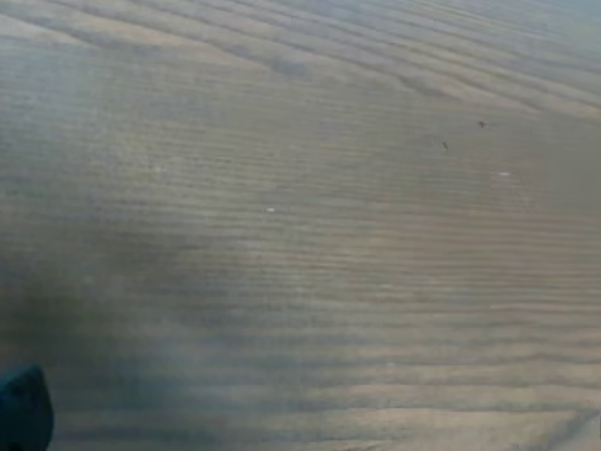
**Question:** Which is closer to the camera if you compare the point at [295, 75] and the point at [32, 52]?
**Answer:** point at [32, 52]

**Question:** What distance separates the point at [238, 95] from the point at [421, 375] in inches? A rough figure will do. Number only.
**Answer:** 6

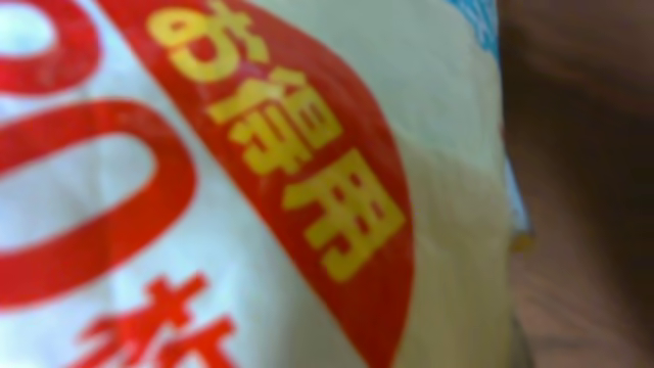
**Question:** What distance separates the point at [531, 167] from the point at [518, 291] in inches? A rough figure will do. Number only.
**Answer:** 4

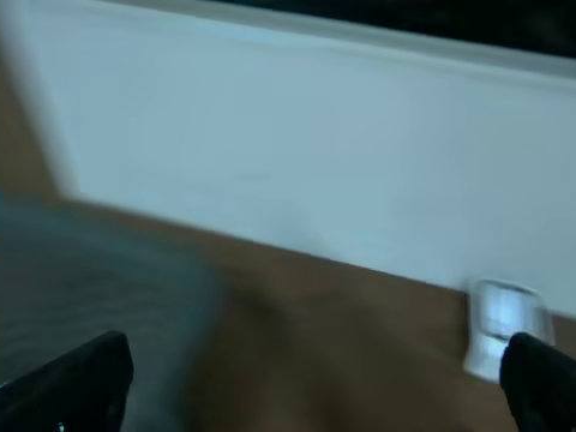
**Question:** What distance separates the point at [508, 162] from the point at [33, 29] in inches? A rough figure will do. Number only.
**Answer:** 26

